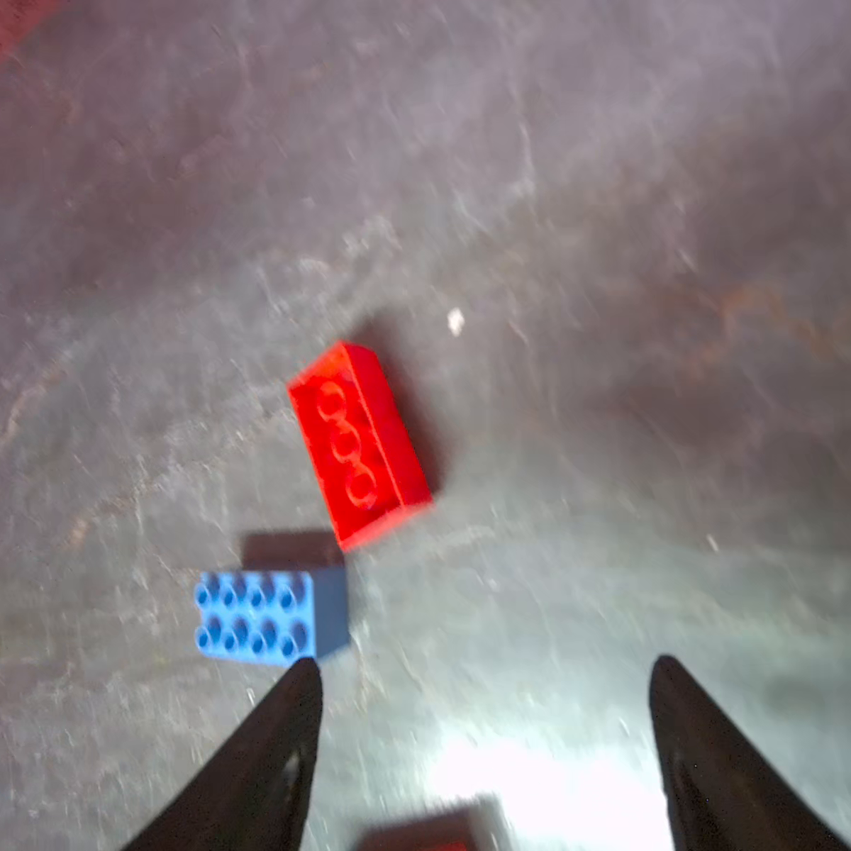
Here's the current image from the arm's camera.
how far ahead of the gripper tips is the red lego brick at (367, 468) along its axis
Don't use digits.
Three inches.
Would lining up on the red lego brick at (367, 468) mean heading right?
No.
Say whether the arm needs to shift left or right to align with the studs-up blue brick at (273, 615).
Left.
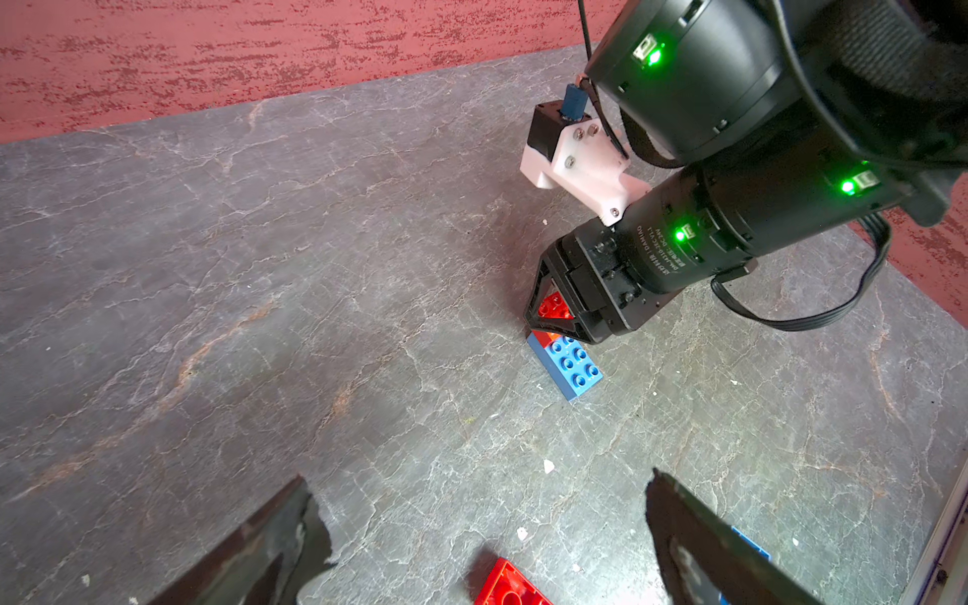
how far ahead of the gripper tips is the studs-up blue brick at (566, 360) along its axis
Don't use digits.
Seven inches.
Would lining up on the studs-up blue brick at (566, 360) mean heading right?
Yes.
